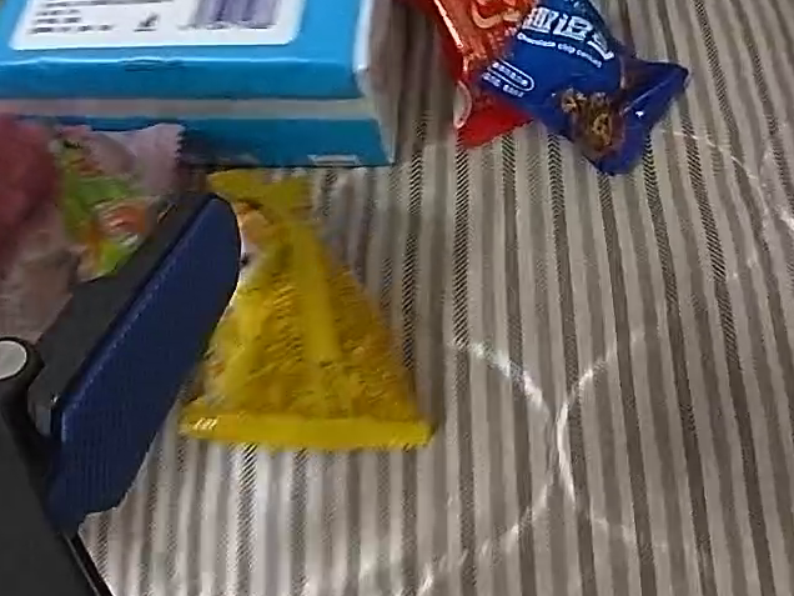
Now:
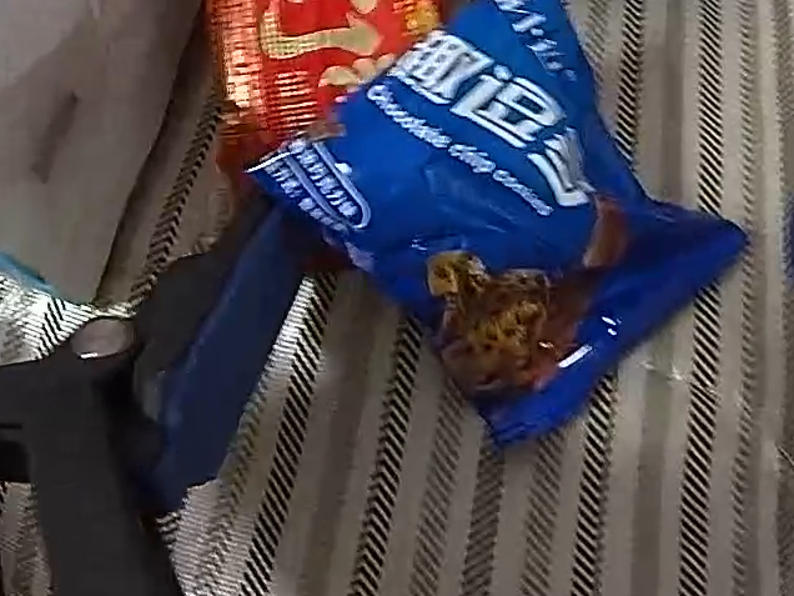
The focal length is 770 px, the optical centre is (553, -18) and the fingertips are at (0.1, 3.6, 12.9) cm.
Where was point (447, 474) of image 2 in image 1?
[585, 194]
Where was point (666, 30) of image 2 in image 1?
out of view
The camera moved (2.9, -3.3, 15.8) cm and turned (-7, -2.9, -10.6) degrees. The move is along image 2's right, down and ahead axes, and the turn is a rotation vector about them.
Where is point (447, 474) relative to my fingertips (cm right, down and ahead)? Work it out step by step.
Same point in image 1: (585, 194)
Lens distortion: too large to triangulate
Estimated depth ≈ 9.8 cm
Right of the camera ≈ -1.6 cm
Down from the camera ≈ 7.4 cm
Offset = (right, down, depth) - fingertips = (-1.6, 7.4, 9.8) - (0.1, 3.6, 12.9) = (-1.7, 3.8, -3.1) cm
Would the fingertips close on that exact spot? no
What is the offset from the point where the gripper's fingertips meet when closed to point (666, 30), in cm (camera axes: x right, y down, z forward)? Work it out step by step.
Same point in image 1: out of view, so can't triangulate
Estimated depth ≈ 15.5 cm
Right of the camera = (x - centre x) · depth / focal length = (666 - 553) · 15.5 / 770 = 2.3 cm
Down from the camera = (y - centre y) · depth / focal length = (30 - (-18)) · 15.5 / 770 = 1.0 cm
Offset = (right, down, depth) - fingertips = (2.3, 1.0, 15.5) - (0.1, 3.6, 12.9) = (2.2, -2.6, 2.6) cm
Would the fingertips close on that exact spot? no
